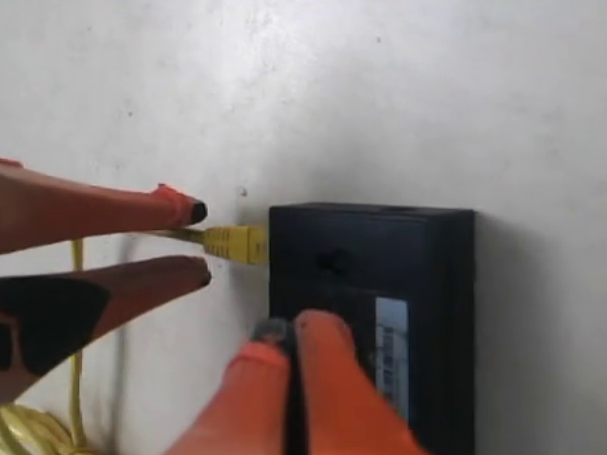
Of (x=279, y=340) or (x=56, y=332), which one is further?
(x=56, y=332)

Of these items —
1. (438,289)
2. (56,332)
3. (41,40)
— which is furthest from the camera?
(41,40)

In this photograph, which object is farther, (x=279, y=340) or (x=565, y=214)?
(x=565, y=214)

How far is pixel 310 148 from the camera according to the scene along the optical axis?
20.8 cm

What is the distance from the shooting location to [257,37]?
219 mm

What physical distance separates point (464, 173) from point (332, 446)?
0.365ft

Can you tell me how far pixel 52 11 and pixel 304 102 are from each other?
165mm

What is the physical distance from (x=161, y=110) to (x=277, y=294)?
0.113 metres

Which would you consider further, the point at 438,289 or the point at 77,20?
the point at 77,20

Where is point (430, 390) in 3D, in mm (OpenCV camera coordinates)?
(29, 37, 152)

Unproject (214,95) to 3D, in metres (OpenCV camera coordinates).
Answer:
(-0.032, -0.048, 0.236)

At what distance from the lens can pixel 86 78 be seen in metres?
0.290

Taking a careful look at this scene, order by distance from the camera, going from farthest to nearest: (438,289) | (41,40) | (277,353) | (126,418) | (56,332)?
(41,40)
(126,418)
(56,332)
(438,289)
(277,353)

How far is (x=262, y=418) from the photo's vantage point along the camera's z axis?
0.083 metres

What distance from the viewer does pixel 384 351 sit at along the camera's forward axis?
15.6cm

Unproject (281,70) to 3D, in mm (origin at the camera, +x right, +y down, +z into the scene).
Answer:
(-7, -52, 213)

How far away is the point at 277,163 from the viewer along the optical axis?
0.716ft

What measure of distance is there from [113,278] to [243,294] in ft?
0.188

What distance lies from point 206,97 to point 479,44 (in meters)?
0.108

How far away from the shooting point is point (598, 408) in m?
0.158

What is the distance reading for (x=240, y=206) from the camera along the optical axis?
232mm

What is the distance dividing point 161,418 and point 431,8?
0.193 m

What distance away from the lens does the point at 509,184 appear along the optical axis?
16.6 cm
